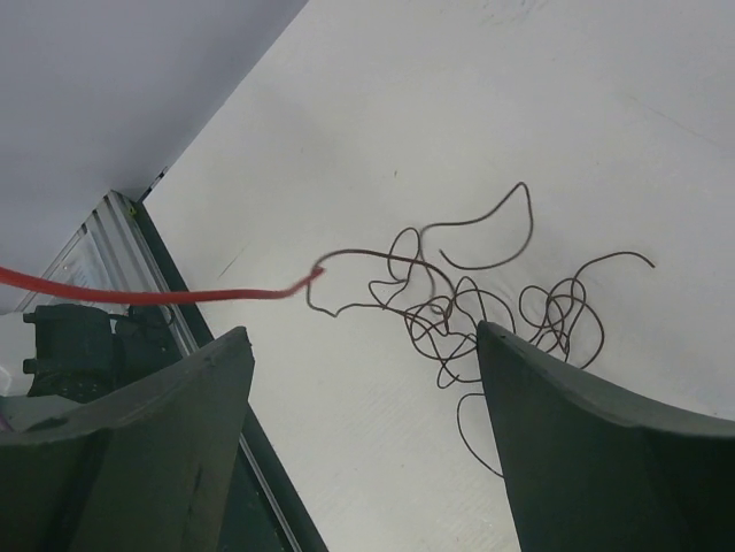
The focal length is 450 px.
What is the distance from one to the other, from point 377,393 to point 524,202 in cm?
20.9

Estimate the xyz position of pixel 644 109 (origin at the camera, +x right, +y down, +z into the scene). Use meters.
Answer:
(0.219, -0.137, 0.353)

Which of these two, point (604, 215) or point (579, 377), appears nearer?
point (579, 377)

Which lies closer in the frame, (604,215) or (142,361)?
(604,215)

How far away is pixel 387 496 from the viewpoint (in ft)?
1.22

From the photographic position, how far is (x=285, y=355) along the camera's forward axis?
0.46 m

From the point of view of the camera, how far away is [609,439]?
0.07 m

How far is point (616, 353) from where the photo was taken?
12.66 inches

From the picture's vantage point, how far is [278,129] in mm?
542

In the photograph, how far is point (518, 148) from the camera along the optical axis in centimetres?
39.4

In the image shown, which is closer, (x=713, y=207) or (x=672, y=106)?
(x=713, y=207)

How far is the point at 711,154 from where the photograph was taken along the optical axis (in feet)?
1.06

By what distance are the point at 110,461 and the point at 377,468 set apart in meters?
0.34

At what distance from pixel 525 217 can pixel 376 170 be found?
161 millimetres

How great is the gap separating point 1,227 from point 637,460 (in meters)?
0.80

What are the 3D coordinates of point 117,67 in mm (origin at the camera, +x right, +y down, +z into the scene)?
(-323, -275, 570)

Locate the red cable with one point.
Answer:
(162,297)

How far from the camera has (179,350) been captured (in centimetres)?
51.9
